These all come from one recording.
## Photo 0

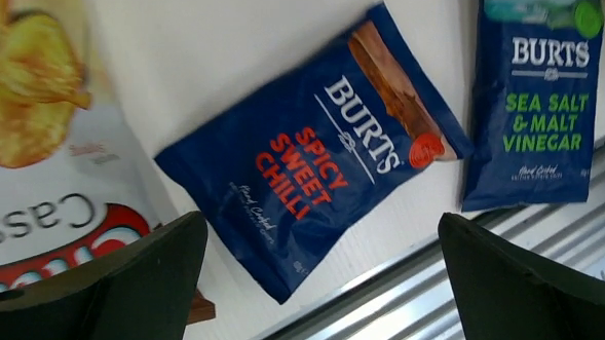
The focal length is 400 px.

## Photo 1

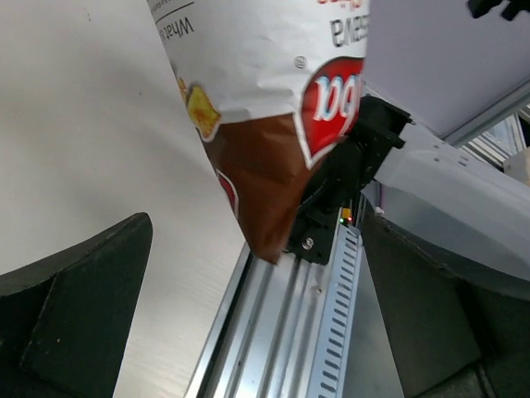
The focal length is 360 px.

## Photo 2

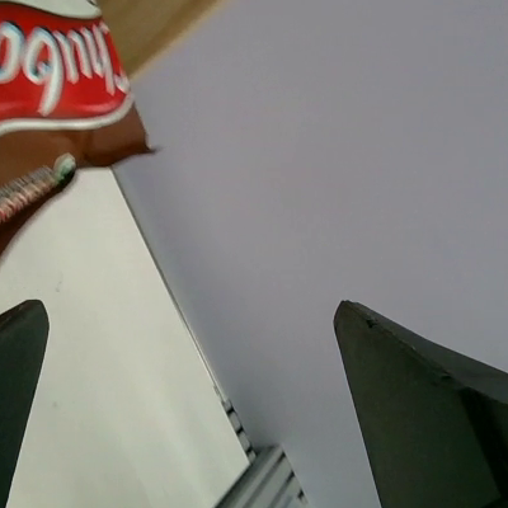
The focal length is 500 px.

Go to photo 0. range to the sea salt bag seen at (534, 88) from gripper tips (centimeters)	25.3
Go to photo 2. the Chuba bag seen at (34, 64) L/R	left
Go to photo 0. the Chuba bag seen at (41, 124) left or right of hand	left
